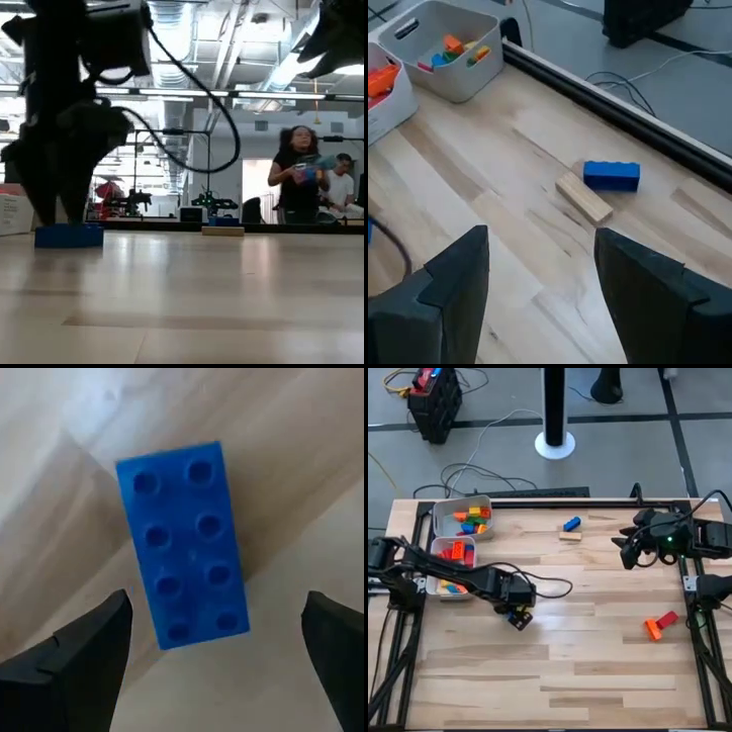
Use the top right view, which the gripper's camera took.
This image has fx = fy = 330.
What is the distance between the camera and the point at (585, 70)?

Around 1870 mm.

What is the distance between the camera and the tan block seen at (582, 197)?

Around 397 mm.

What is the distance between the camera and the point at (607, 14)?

Around 1844 mm.

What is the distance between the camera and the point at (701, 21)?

Around 1996 mm.

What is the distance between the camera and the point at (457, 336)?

Around 67 mm.

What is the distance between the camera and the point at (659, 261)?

Around 81 mm.

